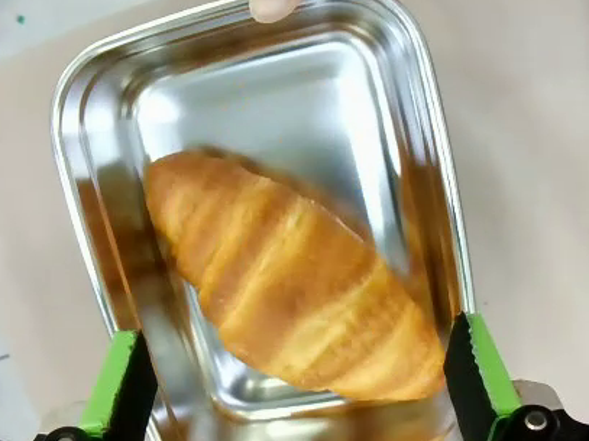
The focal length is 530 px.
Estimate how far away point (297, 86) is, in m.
0.20
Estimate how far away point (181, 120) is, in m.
0.21
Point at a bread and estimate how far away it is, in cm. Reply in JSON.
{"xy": [303, 298], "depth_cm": 17.9}
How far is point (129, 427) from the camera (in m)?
0.11
